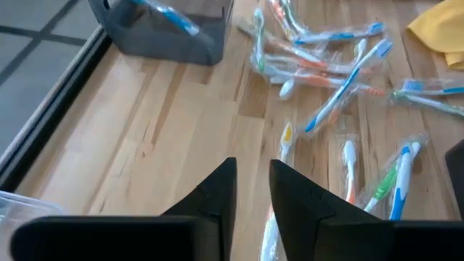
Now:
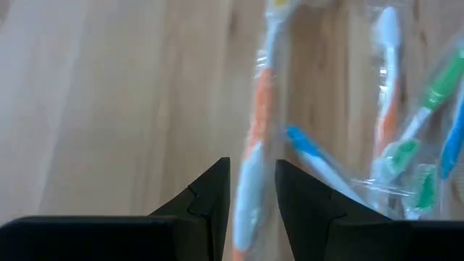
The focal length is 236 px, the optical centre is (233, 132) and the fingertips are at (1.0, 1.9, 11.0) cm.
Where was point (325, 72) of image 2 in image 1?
[314, 175]
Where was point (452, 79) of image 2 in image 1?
[390, 181]
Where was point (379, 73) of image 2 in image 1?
[345, 177]
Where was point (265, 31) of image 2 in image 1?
[281, 151]
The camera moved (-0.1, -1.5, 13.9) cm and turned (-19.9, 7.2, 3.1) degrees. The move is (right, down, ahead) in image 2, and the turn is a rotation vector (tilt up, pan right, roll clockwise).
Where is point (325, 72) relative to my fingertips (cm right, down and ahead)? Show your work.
Match in image 1: (314, 175)
Lens distortion: small
With the camera's turn undone = (314, 175) rotated by (19.9, -7.2, -3.1) degrees = (282, 89)
Disparity in x = 282 - 325 = -43 px
Pixels from centre = 282 - 233 = 49 px
Depth = (focal length * move right - pixels from centre * move ahead) / disparity = (236 * (-0.1) - 49 * 13.9) / (-43) = (-23.6 - 681.1) / (-43) = -704.7 / (-43) = 16.4 cm
Right of the camera = (x - centre x) * depth / focal length = (325 - 233) * 16.4 / 236 = 6.4 cm
Down from the camera = (y - centre y) * depth / focal length = (72 - 132) * 16.4 / 236 = -4.2 cm
From the fingertips = (right, down, depth) - fingertips = (6.4, -4.2, 16.4) - (1.0, 1.9, 11.0) = (5.4, -6.1, 5.4) cm
Would closing now pinch that exact spot? no
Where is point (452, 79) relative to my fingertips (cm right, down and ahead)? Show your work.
Match in image 1: (390, 181)
Lens distortion: small
With the camera's turn undone = (390, 181) rotated by (19.9, -7.2, -3.1) degrees = (350, 90)
Disparity in x = 350 - 452 = -102 px
Pixels from centre = 350 - 233 = 117 px
Depth = (focal length * move right - pixels from centre * move ahead) / disparity = (236 * (-0.1) - 117 * 13.9) / (-102) = (-23.6 - 1626.3) / (-102) = -1649.9 / (-102) = 16.2 cm
Right of the camera ~ 15.3 cm
Down from the camera ~ -3.7 cm
From the fingertips = (right, down, depth) - fingertips = (15.3, -3.7, 16.2) - (1.0, 1.9, 11.0) = (14.3, -5.6, 5.2) cm
Would closing now pinch that exact spot? no
